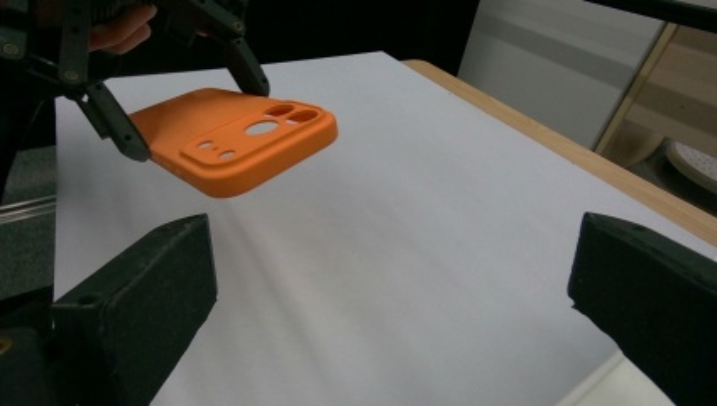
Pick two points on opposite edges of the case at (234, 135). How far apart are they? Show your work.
Actual span ≈ 8.2 cm
Edges: (159, 163), (317, 106)
Span in pixels = sqrt((317 - 159)^2 + (163 - 106)^2) = 168 px
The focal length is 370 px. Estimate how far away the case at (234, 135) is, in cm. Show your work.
Depth = focal length * actual span / span in pixels = 370 * 8.2 / 168 = 18.1 cm
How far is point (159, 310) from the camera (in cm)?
6.9
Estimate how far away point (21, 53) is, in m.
0.163
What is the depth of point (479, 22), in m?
1.620
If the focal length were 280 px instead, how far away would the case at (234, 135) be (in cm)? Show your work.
Depth = focal length * actual span / span in pixels = 280 * 8.2 / 168 = 13.7 cm
